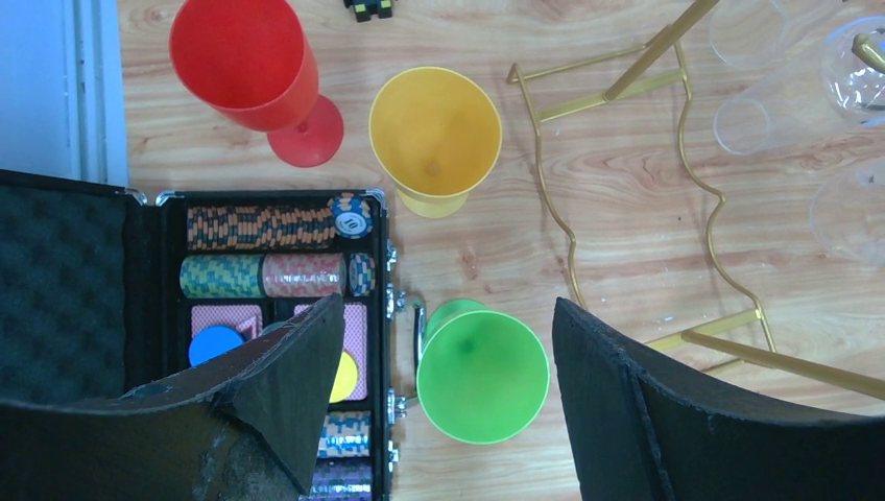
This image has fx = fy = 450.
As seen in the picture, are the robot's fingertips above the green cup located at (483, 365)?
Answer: yes
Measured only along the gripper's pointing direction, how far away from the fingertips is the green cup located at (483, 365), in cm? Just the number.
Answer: 7.5
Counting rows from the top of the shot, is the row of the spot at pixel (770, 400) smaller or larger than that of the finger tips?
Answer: larger
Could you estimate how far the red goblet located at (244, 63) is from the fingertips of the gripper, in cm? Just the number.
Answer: 28.6
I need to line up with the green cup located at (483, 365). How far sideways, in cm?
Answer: 2.7 to the right
